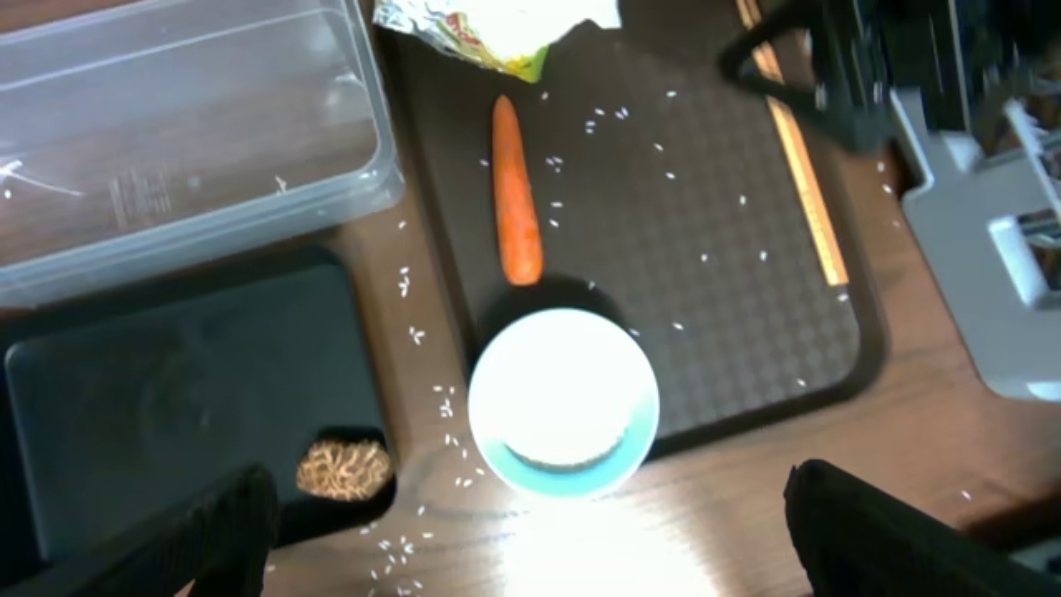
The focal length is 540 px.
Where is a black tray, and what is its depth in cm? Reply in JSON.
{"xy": [183, 378], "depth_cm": 37.7}
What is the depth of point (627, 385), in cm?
35.7
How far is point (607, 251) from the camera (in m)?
0.393
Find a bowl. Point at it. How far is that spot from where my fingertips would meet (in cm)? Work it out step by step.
Where the fingertips would meet: pixel (528, 490), depth ~ 9.5 cm
Bowl: pixel (561, 359), depth ~ 35.9 cm
Forward = object depth - fingertip depth = 35.9 - 9.5 = 26.4 cm
Right of the fingertips ~ 1.9 cm
Down from the fingertips ~ 0.6 cm
Total distance = sqrt(forward**2 + right**2 + down**2) = sqrt(26.4**2 + 1.9**2 + 0.6**2) = 26.5 cm
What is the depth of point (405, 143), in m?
0.393
